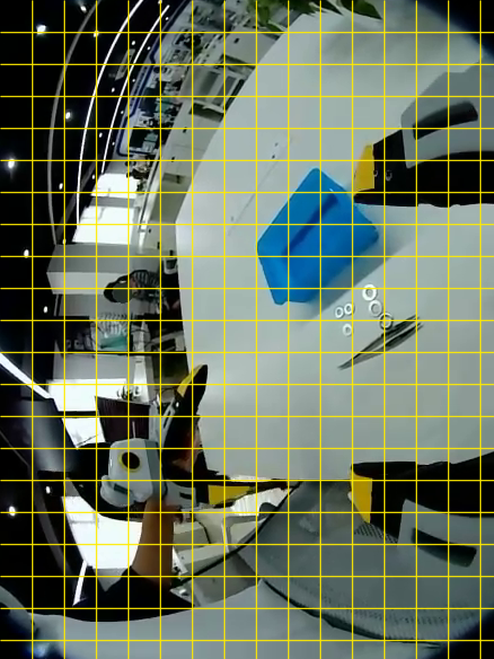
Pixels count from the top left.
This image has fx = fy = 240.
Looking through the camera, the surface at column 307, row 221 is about 33.2 cm away.
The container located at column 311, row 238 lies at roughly 32.9 cm from the camera.
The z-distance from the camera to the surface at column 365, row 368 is 25.4 cm.
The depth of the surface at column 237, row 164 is 55.4 cm.
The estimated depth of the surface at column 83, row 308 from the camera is 398.8 cm.
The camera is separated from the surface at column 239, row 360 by 51.7 cm.
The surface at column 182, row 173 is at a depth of 222.6 cm.
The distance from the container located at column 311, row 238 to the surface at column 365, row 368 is 20.2 cm.
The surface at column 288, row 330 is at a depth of 38.2 cm.
